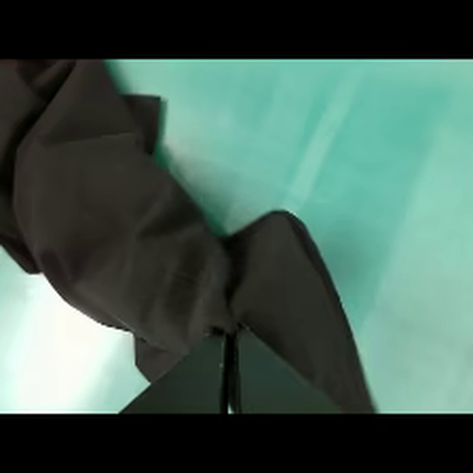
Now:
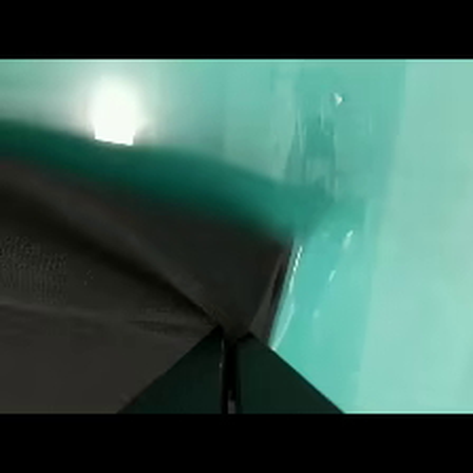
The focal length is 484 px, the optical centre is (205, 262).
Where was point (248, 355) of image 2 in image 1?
on the gripper
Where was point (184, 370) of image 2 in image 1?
on the gripper
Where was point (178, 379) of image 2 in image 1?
on the gripper
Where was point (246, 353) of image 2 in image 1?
on the gripper
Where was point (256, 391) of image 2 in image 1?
on the gripper
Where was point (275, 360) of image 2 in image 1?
on the gripper
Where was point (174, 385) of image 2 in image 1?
on the gripper
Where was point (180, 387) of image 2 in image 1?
on the gripper
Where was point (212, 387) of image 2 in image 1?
on the gripper
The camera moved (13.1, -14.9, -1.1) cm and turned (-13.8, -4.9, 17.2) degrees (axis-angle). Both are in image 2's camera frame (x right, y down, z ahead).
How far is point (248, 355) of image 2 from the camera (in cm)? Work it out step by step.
In image 1: it moves with the camera, so can't triangulate
Estimated depth ~ 13.9 cm
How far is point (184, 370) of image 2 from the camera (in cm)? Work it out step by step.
In image 1: it moves with the camera, so can't triangulate
Estimated depth ~ 12.6 cm
